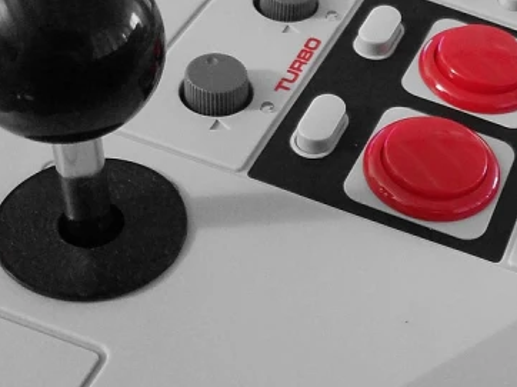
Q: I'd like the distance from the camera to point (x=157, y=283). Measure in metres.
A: 0.295
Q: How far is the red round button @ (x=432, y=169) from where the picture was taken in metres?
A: 0.320
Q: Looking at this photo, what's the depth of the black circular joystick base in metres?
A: 0.295
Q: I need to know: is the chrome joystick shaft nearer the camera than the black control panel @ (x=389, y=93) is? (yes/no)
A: yes
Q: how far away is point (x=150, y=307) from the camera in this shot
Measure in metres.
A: 0.291
